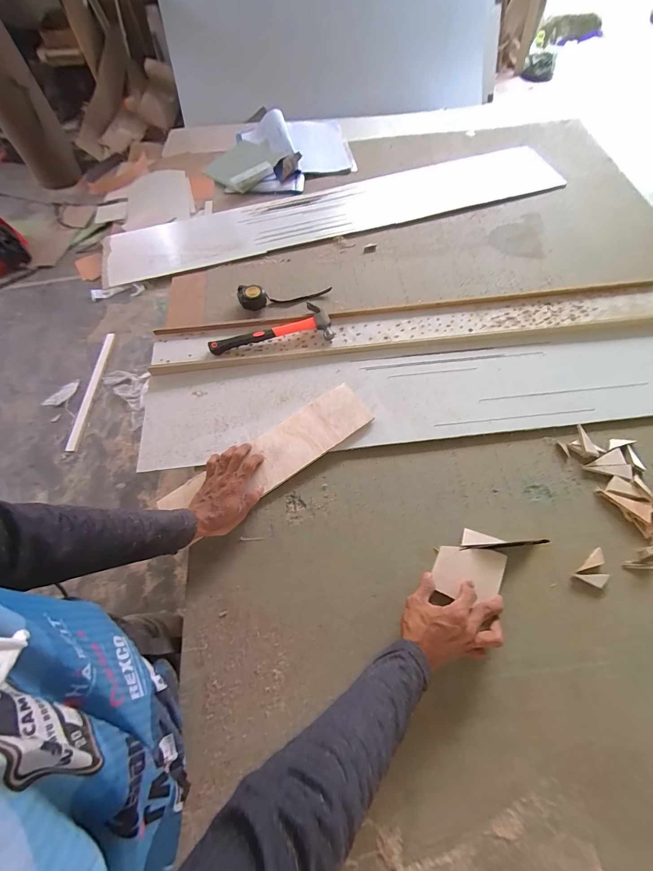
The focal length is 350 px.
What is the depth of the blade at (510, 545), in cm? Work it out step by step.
Opposite edges: (460, 548), (550, 542)
Actual size across the line of sight ~ 15.0 cm
Size in pixels = sqrt((550 - 460)**2 + (548 - 542)**2) = 90 px
Distance from the camera = focal length * actual size / size in pixels = 350 * 15.0 / 90 = 58.3 cm
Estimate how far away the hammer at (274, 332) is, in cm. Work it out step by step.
Opposite edges: (208, 342), (331, 326)
Actual size across the line of sight ~ 27.3 cm
Size in pixels = sqrt((331 - 208)**2 + (342 - 326)**2) = 124 px
Distance from the camera = focal length * actual size / size in pixels = 350 * 27.3 / 124 = 77.1 cm
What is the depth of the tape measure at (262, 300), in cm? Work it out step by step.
Opposite edges: (236, 290), (331, 290)
Actual size across the line of sight ~ 22.4 cm
Size in pixels = 331 - 236 = 95 px
Distance from the camera = focal length * actual size / size in pixels = 350 * 22.4 / 95 = 82.5 cm
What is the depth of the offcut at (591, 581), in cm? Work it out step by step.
Opposite edges: (571, 576), (610, 576)
Actual size across the line of sight ~ 6.0 cm
Size in pixels = 610 - 571 = 39 px
Distance from the camera = focal length * actual size / size in pixels = 350 * 6.0 / 39 = 53.8 cm
